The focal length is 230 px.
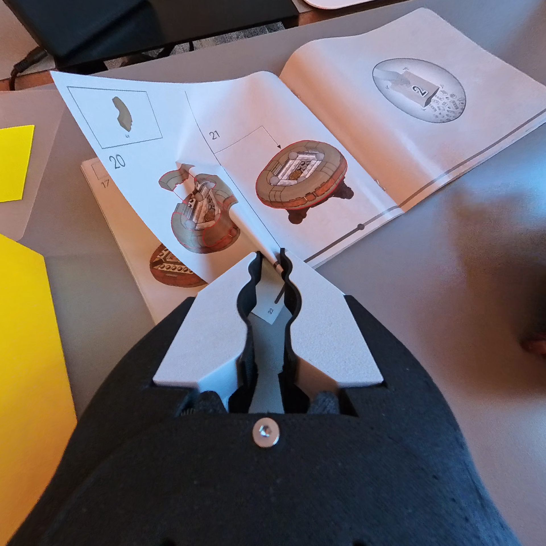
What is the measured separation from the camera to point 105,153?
139mm

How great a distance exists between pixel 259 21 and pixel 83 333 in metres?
0.339

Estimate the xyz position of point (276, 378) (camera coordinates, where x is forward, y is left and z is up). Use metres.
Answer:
(0.142, -0.002, -0.065)

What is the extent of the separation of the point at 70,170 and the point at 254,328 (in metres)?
0.198

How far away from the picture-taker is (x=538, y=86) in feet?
0.697

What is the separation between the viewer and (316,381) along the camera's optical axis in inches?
2.63

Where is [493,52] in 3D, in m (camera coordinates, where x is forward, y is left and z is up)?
(0.228, -0.219, 0.219)

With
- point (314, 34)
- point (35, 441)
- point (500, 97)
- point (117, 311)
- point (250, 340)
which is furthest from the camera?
point (314, 34)

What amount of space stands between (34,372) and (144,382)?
10.8 cm

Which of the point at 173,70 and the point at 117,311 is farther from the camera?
the point at 173,70

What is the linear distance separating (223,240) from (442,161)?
18.0cm

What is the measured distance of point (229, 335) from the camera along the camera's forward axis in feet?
0.256

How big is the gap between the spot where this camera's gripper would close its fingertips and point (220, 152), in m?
0.102

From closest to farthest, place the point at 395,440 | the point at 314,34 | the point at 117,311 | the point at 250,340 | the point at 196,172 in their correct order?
the point at 395,440
the point at 250,340
the point at 117,311
the point at 196,172
the point at 314,34

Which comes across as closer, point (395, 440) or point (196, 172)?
point (395, 440)

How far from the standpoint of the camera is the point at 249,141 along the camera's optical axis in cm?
19.1

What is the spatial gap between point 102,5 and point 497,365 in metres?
0.452

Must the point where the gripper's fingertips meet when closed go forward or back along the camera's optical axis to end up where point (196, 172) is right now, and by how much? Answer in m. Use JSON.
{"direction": "forward", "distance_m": 0.024}

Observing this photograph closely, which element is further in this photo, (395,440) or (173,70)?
(173,70)

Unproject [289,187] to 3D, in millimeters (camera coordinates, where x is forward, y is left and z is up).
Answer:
(178, -13, 66)

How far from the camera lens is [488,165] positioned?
18.8 centimetres

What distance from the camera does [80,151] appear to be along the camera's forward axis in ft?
0.635

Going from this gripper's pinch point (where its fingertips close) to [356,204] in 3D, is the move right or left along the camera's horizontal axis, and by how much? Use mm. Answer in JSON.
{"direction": "right", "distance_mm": 63}

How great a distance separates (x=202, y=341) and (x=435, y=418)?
0.067 metres

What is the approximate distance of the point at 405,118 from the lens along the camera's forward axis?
0.635 ft

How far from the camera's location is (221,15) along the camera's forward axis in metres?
0.247

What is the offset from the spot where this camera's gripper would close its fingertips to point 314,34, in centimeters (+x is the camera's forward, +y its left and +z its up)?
(8.4, -4.3, 23.2)
